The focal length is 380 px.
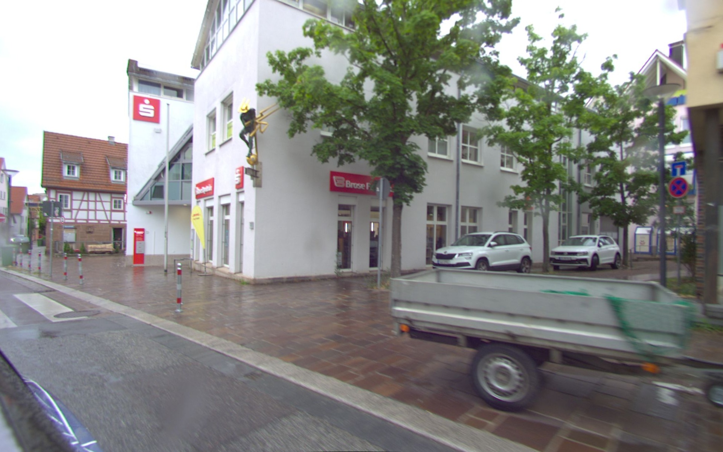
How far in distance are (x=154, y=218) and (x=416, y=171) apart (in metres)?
15.7

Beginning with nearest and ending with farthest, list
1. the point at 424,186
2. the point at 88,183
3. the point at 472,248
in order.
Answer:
the point at 424,186 < the point at 472,248 < the point at 88,183

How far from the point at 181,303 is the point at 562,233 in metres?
21.8

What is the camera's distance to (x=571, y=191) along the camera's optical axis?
69.8 feet

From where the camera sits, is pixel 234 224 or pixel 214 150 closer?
pixel 234 224

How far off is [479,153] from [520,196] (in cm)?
350

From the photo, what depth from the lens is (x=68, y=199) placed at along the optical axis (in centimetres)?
3210

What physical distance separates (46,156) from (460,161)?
35.9 m

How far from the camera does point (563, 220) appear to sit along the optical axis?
21.9m

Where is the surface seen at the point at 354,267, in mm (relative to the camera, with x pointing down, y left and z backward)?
(1725, 64, -15652)

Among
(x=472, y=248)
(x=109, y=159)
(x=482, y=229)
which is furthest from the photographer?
(x=109, y=159)

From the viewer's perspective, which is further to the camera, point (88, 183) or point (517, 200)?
point (88, 183)

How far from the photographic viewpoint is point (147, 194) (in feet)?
62.4

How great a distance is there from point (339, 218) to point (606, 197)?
18.3 metres

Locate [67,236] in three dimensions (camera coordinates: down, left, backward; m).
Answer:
(0.96, 24.64, -32.16)

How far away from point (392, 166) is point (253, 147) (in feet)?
13.0

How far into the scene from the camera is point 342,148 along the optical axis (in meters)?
11.2

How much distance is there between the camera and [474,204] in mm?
16851

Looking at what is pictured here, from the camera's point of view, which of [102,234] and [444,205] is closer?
[444,205]

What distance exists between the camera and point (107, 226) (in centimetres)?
3396

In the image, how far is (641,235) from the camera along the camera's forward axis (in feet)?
102

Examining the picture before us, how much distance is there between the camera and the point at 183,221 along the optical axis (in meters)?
20.4

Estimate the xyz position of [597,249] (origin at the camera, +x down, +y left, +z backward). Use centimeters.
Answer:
(111, -1104, -1715)
